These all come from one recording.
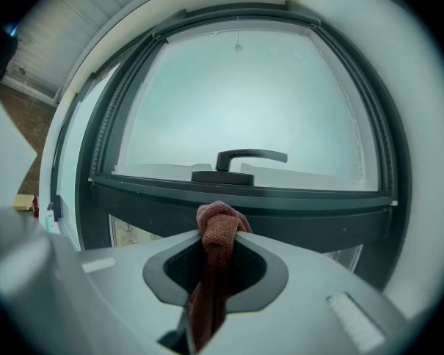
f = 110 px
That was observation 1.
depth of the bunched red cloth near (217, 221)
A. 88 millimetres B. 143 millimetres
A.
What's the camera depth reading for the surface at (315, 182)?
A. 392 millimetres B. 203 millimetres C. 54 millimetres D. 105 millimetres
B.
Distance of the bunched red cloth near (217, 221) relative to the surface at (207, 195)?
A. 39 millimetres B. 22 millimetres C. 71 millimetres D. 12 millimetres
C.
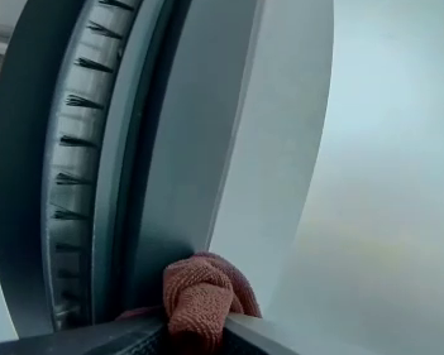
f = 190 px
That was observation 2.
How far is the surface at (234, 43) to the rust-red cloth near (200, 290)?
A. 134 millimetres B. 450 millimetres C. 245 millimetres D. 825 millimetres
A.
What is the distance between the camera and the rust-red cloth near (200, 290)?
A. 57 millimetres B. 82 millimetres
B.
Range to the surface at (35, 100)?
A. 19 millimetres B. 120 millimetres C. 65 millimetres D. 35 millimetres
C.
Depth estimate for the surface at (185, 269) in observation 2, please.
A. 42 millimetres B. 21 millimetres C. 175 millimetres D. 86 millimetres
D.
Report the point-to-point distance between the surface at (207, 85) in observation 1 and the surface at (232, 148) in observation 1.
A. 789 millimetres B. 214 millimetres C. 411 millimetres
B.
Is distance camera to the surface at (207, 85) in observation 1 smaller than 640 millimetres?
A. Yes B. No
A.
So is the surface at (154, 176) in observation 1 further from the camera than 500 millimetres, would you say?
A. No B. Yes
A.
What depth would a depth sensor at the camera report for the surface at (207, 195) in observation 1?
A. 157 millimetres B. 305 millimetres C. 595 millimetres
A.
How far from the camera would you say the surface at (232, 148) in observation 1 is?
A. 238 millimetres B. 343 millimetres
A.
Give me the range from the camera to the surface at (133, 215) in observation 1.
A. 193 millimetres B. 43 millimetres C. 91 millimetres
A.
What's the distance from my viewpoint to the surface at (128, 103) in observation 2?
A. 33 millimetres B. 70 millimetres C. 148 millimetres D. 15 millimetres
B.
